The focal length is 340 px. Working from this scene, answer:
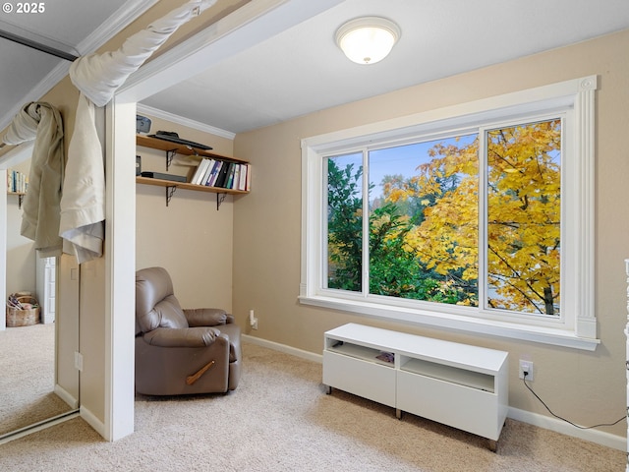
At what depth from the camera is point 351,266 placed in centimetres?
329

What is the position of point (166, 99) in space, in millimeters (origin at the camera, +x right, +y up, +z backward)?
(-1295, 1192, -2996)

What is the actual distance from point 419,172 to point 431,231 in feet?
1.68

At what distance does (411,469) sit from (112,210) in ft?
7.03

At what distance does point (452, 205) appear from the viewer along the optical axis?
8.82 ft

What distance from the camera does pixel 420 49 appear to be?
2.17 metres

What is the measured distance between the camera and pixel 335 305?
3.13 metres

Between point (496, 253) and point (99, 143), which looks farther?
point (496, 253)

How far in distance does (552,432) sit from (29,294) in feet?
10.8

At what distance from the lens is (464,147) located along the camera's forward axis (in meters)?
2.67

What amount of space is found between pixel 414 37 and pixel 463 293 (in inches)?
72.0

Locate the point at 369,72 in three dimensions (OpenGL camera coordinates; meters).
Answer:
(0.39, 1.18, -2.47)

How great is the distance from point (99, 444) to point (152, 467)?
0.42m

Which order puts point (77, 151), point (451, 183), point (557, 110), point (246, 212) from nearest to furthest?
point (77, 151), point (557, 110), point (451, 183), point (246, 212)

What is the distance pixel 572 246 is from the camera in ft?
7.25

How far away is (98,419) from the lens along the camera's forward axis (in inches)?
80.9

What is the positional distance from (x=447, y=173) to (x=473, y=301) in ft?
3.34

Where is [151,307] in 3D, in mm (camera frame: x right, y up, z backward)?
(-1232, -540, -2592)

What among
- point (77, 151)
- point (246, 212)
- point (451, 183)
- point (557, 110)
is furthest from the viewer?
point (246, 212)

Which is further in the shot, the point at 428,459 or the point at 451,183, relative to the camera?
the point at 451,183

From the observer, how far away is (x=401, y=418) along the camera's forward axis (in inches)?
89.2

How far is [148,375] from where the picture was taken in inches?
95.7

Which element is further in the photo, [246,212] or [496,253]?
[246,212]
